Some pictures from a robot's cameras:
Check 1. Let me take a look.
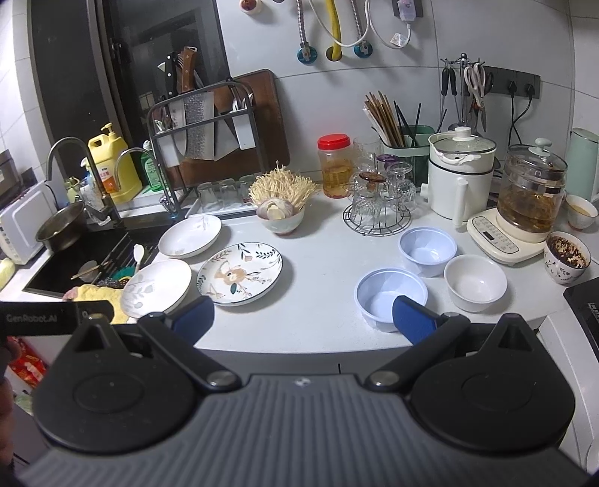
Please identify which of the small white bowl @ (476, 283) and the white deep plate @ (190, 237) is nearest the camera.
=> the small white bowl
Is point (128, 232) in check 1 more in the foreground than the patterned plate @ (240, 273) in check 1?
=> nope
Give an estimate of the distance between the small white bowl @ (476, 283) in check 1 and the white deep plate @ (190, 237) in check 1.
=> approx. 0.702m
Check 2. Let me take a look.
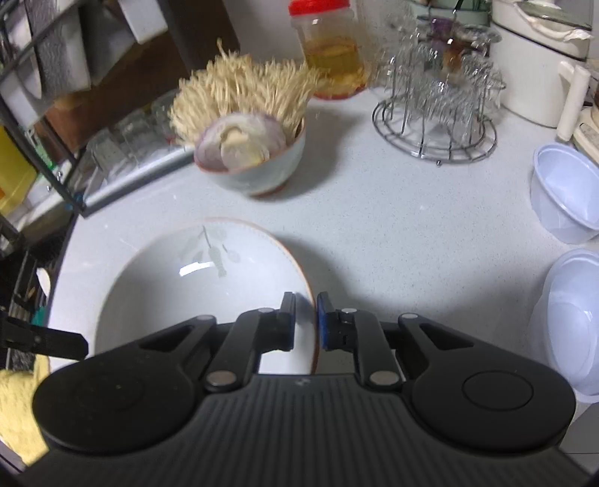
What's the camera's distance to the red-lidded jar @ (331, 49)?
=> approx. 0.342m
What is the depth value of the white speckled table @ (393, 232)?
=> approx. 0.236m
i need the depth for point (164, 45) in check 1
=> approx. 0.748m
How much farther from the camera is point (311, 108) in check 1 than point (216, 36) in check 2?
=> 0.439m
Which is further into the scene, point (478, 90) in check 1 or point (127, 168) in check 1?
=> point (127, 168) in check 1
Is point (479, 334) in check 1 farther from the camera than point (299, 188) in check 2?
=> nope
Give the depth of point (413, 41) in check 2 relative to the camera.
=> approx. 0.237m
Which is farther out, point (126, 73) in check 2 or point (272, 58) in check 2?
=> point (272, 58) in check 2
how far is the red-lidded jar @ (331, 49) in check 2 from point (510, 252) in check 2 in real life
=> approx. 0.350m
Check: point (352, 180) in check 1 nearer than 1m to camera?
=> yep
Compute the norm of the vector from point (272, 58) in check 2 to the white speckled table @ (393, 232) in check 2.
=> approx. 0.363m
